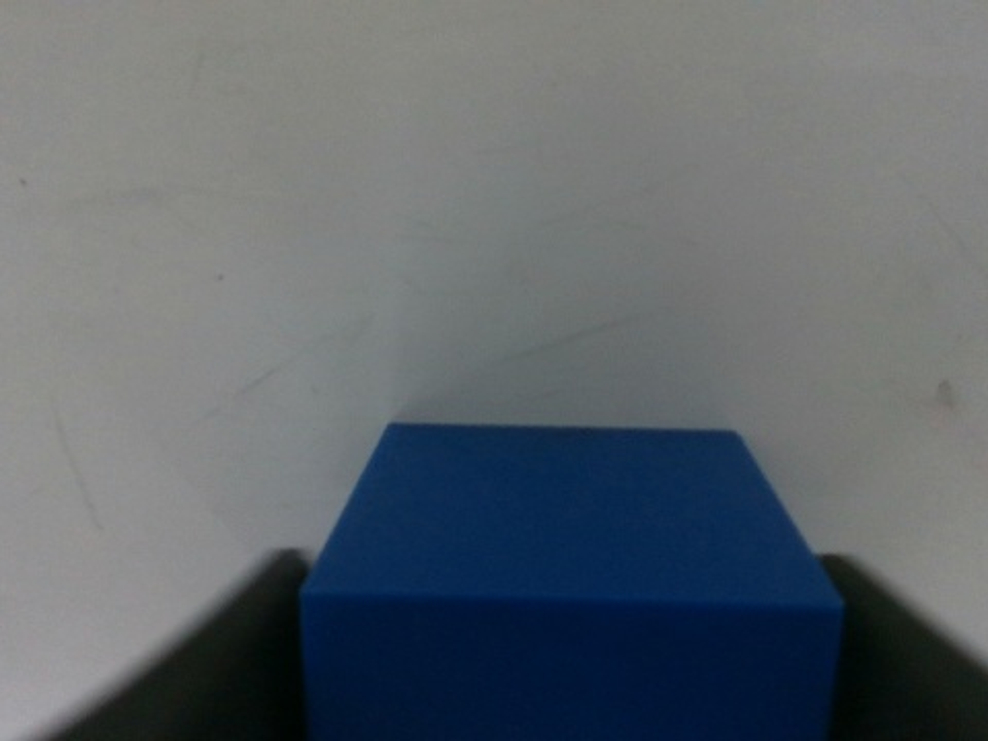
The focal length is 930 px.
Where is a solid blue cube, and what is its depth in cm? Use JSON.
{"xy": [567, 589], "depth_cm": 9.1}
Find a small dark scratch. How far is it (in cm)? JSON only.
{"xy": [79, 474], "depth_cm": 14.2}
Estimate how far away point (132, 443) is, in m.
0.140
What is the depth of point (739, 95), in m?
0.127
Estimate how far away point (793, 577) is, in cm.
9.6
